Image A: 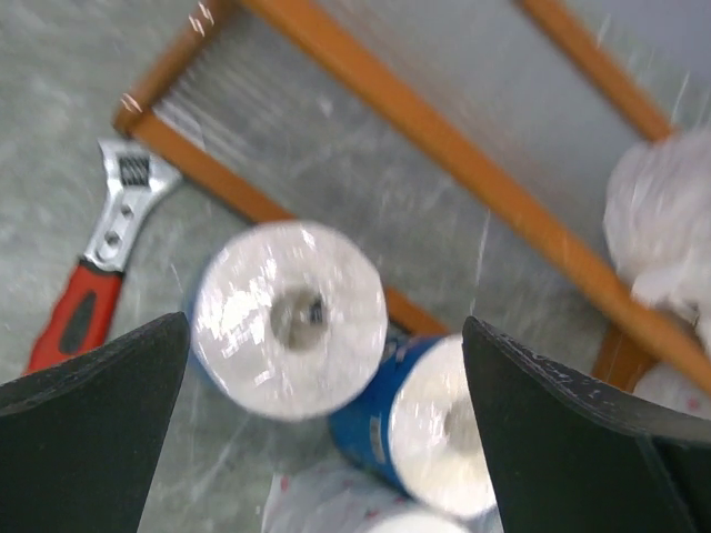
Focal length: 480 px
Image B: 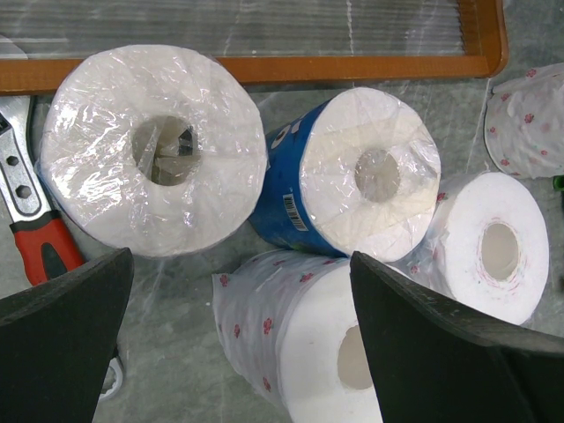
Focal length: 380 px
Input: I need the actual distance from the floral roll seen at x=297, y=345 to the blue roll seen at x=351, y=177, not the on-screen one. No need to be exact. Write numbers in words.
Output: Ten centimetres.
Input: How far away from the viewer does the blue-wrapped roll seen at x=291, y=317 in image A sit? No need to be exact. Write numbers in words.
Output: Twenty-six centimetres.
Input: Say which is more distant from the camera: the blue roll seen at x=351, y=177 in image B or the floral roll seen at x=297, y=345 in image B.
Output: The blue roll.
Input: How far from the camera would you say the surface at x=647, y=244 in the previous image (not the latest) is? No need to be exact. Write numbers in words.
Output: Twenty-seven centimetres.
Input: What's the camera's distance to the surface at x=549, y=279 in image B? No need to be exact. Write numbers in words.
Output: Forty-nine centimetres.
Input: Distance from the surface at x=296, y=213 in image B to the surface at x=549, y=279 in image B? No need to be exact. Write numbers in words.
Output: Forty-two centimetres.
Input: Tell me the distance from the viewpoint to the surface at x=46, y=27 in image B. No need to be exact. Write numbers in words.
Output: Twenty-five centimetres.
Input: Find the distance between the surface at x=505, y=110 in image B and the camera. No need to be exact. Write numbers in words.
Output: Forty-two centimetres.
